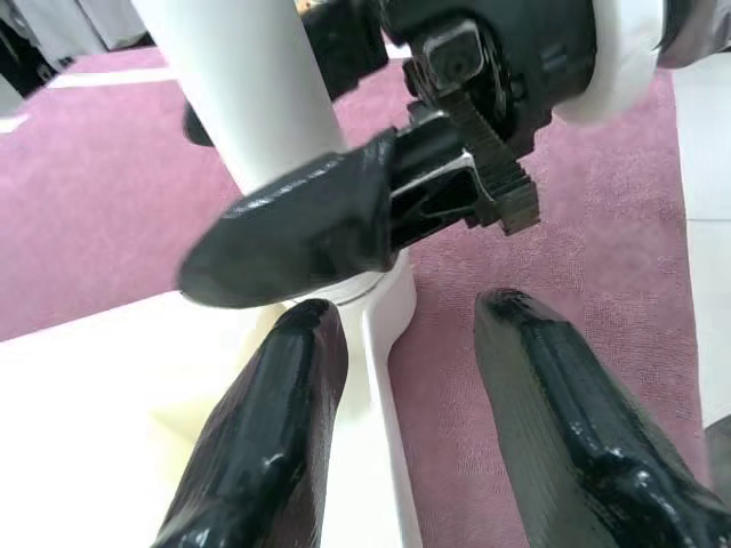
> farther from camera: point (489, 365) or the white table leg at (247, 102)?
The white table leg at (247, 102).
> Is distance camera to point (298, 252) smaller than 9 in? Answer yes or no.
Yes.
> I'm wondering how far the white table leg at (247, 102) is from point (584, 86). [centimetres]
9.3 cm.
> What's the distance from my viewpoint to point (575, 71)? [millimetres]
117 mm.
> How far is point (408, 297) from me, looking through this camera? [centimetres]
22.3 cm.
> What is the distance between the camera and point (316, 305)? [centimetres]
9.0 cm.
